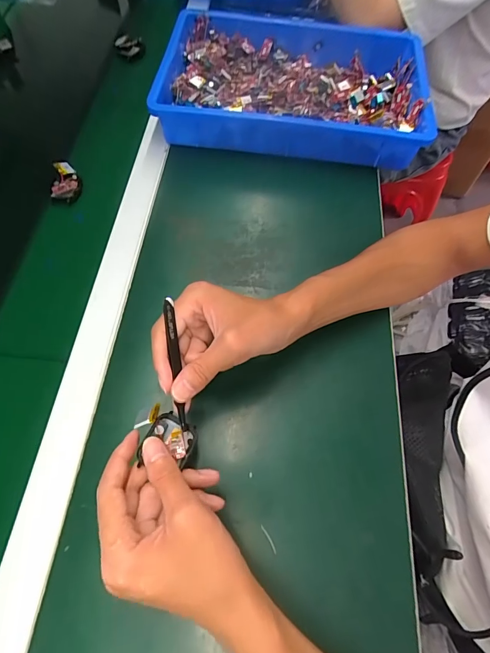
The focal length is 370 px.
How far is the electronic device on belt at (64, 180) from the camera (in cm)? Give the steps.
Endpoints: (66, 161), (66, 203)
Physical size ≈ 5.5 cm
Apparent size = 203 − 161 = 42 px
Depth = focal length × physical size ÷ apparent size = 370 × 5.5 ÷ 42 = 48.5 cm
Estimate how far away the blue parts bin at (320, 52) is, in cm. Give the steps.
Endpoints: (149, 90), (436, 124)
Physical size ≈ 42.9 cm
Apparent size = √((436 − 149)² + (124 − 90)²) = 289 px
Depth = focal length × physical size ÷ apparent size = 370 × 42.9 ÷ 289 = 54.9 cm
